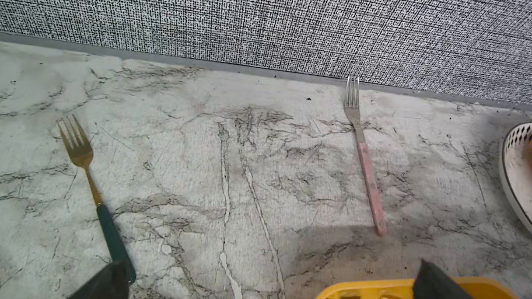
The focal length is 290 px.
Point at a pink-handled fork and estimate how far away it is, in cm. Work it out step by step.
Position in the image: (369, 178)
Endpoints: (347, 78), (379, 235)
Apparent size = √((379 - 347)² + (235 - 78)²) = 160 px
Real size ≈ 21.5 cm
Depth = focal length · real size / apparent size = 290 · 21.5 / 160 = 39.0 cm
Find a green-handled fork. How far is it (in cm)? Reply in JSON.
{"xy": [107, 228], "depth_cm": 30.4}
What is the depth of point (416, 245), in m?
0.364
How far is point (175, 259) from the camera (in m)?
0.310
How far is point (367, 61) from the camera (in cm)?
47.3
